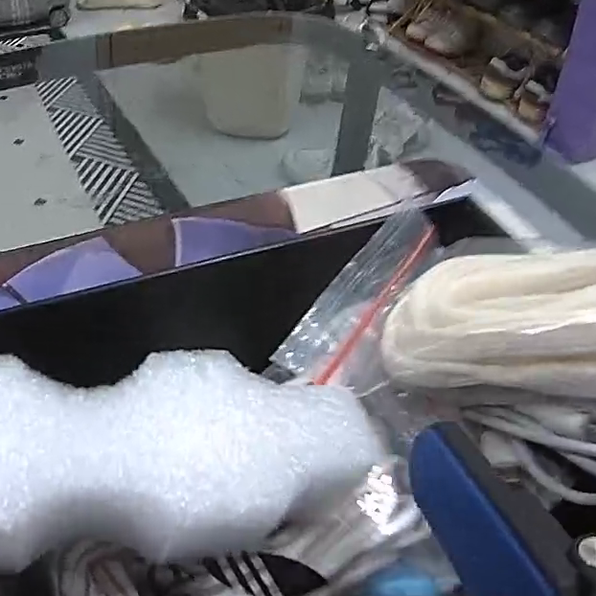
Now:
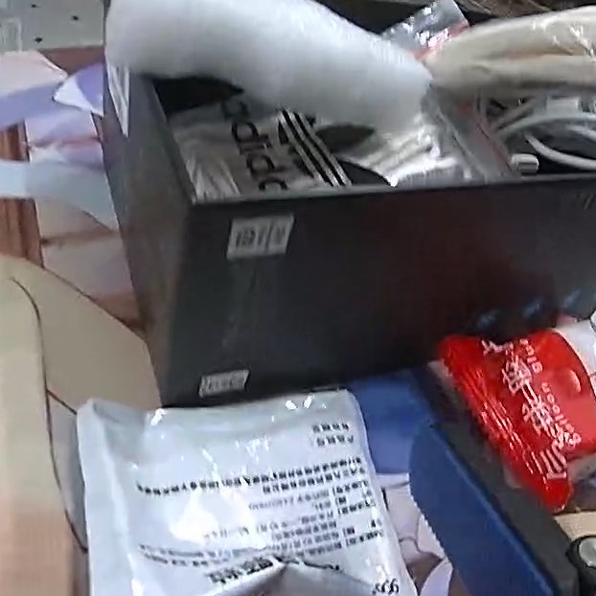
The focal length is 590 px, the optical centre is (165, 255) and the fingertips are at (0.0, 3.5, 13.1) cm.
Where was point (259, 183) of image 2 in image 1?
out of view
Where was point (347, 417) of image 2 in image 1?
out of view
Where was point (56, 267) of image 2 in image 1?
out of view
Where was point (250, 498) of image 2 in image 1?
out of view
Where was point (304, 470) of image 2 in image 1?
out of view
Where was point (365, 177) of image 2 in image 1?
[295, 576]
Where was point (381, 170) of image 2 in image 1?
[316, 557]
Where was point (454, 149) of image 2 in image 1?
[414, 498]
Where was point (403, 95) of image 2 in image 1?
[338, 489]
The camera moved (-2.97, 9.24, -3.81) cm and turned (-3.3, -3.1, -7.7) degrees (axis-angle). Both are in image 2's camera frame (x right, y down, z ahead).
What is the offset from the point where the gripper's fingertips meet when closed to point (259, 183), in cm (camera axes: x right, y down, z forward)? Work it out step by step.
In image 1: out of view, so can't triangulate
Estimated depth ≈ 16.0 cm
Right of the camera = (x - centre x) × depth / focal length = (259 - 165) × 16.0 / 590 = 2.5 cm
Down from the camera = (y - centre y) × depth / focal length = (183 - 255) × 16.0 / 590 = -2.0 cm
From the fingertips = (right, down, depth) - fingertips = (2.5, -2.0, 16.0) - (0.0, 3.5, 13.1) = (2.5, -5.5, 2.9) cm
Would the fingertips close on that exact spot? no
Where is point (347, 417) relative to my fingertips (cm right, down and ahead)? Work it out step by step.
In image 1: out of view, so can't triangulate
Estimated depth ≈ 15.1 cm
Right of the camera ≈ 5.0 cm
Down from the camera ≈ 4.4 cm
From the fingertips = (right, down, depth) - fingertips = (5.0, 4.4, 15.1) - (0.0, 3.5, 13.1) = (5.0, 0.9, 2.0) cm
Would the fingertips close on that exact spot? no
